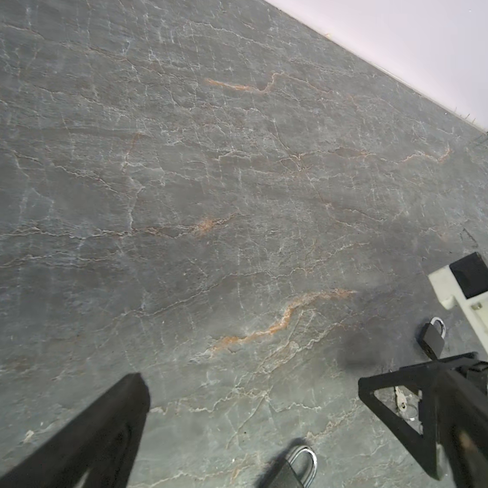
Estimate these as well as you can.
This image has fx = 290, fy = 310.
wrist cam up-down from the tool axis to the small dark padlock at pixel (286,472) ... down 176 millimeters
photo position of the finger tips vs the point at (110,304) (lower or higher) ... lower
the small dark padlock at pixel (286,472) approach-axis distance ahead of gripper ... 61 millimeters
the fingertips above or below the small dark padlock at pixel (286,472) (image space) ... above
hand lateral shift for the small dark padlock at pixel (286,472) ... right 3 millimeters
